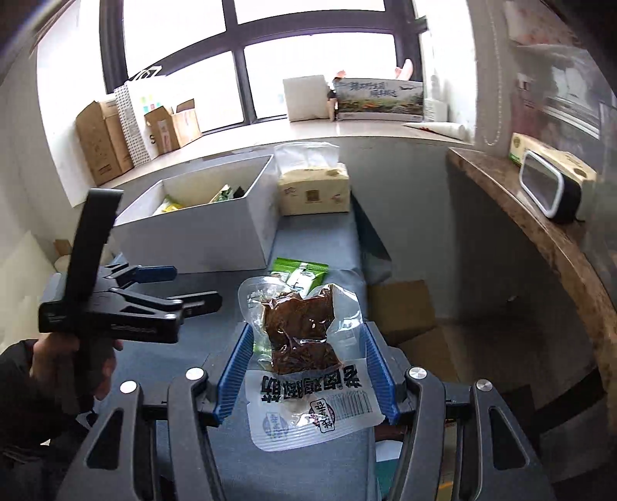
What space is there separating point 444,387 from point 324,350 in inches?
2.59

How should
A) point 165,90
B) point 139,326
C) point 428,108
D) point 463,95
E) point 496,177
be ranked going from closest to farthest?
point 139,326 < point 496,177 < point 463,95 < point 428,108 < point 165,90

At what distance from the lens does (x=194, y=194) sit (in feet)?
1.60

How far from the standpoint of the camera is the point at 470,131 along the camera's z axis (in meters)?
0.41

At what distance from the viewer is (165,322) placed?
0.14m

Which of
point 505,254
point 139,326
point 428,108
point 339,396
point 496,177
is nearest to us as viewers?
point 339,396

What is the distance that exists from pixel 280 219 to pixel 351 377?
388 mm

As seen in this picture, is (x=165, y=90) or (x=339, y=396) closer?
(x=339, y=396)

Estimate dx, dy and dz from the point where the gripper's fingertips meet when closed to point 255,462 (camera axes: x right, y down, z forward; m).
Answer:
(-0.046, 0.145, 0.032)

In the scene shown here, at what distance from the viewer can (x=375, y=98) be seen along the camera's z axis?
61.7 cm

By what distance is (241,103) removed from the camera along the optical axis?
2.849 feet

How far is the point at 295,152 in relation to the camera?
42.3 centimetres

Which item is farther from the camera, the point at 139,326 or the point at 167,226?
the point at 167,226

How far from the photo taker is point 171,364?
0.25 meters

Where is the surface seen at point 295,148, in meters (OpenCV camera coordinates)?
(-0.017, -0.229, 0.417)

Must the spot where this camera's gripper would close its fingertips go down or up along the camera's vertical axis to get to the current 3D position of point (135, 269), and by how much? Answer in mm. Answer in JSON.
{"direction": "up", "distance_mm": 33}

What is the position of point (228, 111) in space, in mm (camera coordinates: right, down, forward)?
(-361, -746, 919)

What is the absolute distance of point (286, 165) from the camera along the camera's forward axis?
1.450ft

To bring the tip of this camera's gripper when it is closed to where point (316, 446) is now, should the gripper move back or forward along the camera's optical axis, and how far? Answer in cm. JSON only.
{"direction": "forward", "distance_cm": 4.2}

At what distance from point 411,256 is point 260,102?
0.93 m

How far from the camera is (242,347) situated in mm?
98

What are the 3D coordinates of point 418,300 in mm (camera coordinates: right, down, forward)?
(373, 110, 705)

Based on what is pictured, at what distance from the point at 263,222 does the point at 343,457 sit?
321 millimetres

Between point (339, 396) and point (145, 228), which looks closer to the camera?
point (339, 396)

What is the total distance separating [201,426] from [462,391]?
0.290 feet

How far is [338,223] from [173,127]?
2.715 feet

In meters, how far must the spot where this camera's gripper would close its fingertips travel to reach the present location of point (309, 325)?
0.009
